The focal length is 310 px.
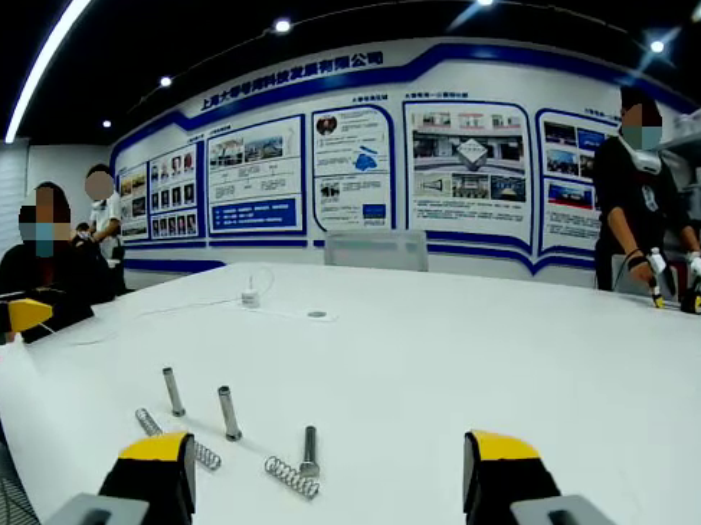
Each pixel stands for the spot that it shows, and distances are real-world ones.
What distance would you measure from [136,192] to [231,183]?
1.895 meters

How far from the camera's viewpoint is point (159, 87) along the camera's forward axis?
2.757m

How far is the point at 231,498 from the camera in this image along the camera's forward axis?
0.555 feet

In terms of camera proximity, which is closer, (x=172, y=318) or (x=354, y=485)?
(x=354, y=485)

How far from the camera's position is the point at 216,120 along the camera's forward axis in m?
2.711

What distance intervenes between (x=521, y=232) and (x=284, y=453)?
7.159 feet

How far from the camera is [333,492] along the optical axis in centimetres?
18.7

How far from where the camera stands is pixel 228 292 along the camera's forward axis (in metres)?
0.810

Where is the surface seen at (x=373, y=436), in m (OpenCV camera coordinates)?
(0.025, 0.167, 0.258)

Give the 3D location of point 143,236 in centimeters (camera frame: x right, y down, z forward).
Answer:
(-279.5, -42.8, 343.3)

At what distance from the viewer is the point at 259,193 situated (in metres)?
2.651

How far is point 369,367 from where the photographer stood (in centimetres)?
40.2

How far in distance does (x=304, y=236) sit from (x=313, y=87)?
1.345m

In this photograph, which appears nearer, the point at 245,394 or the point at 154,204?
the point at 245,394

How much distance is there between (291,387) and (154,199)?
3.866 m

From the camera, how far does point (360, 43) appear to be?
2115 millimetres

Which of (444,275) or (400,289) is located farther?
(444,275)

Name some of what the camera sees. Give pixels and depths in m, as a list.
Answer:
- pins [229, 412]: 0.238 m
